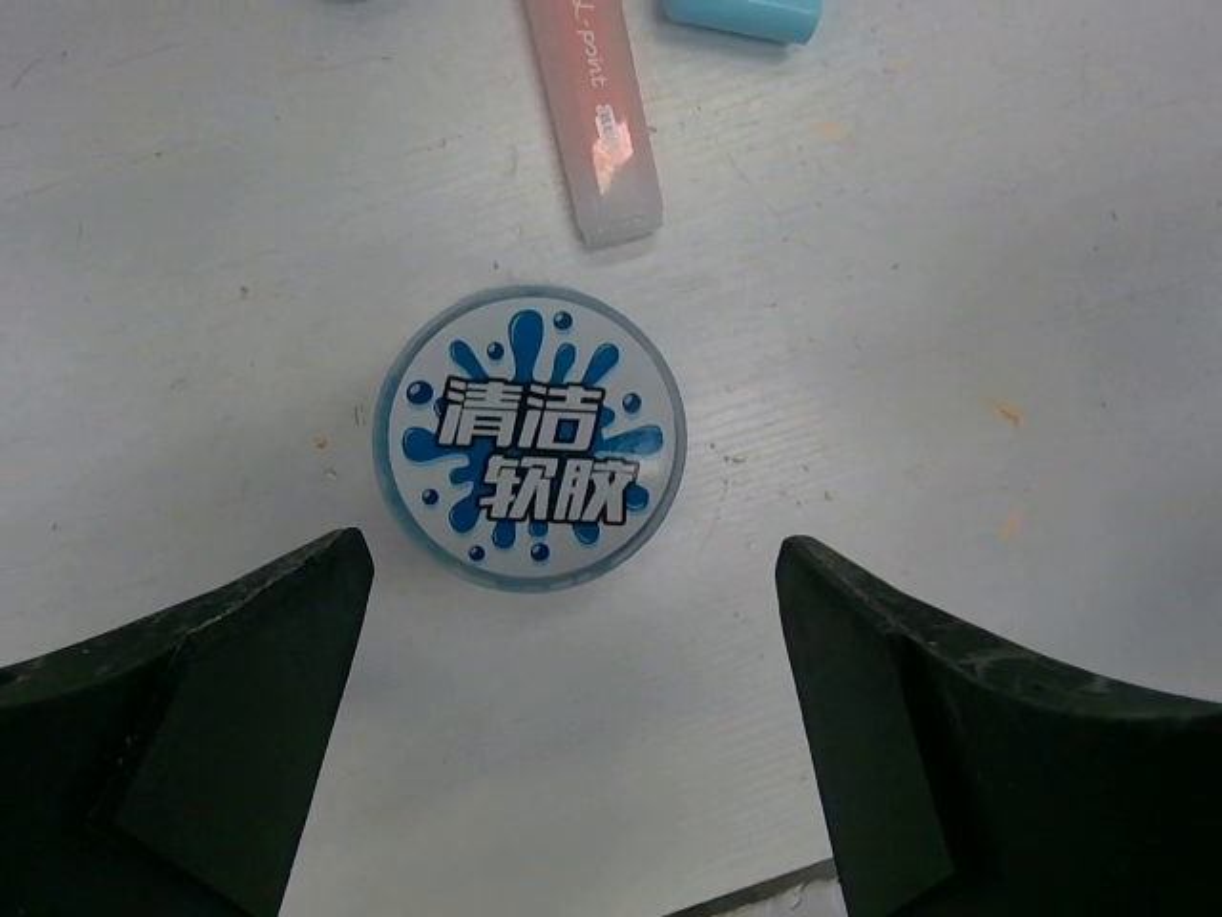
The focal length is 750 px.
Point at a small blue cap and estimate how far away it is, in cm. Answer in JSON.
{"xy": [783, 29], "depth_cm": 19.1}
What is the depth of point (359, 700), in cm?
23.5
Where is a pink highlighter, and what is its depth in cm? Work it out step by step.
Position in the image: (583, 48)
Edges: (554, 125), (642, 107)
Size in the image = √((642 - 554)² + (125 - 107)²) = 90 px
True size ≈ 2.3 cm
Distance = focal length · true size / size in the image = 750 · 2.3 / 90 = 19.2 cm
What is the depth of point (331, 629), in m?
0.134
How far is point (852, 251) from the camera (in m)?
0.220
